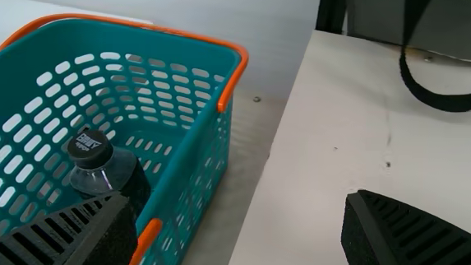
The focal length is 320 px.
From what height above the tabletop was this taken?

281 millimeters

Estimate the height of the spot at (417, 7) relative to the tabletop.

136 millimeters

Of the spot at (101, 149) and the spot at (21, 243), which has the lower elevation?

The spot at (101, 149)

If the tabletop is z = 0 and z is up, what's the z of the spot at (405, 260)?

200 millimeters

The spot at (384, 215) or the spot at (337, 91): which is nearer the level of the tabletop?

The spot at (337, 91)

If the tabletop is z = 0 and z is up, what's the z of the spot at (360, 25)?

27 millimeters

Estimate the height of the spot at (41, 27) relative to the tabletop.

59 millimeters

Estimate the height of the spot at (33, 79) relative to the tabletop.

23 millimeters

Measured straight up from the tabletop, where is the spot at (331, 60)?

0 millimeters

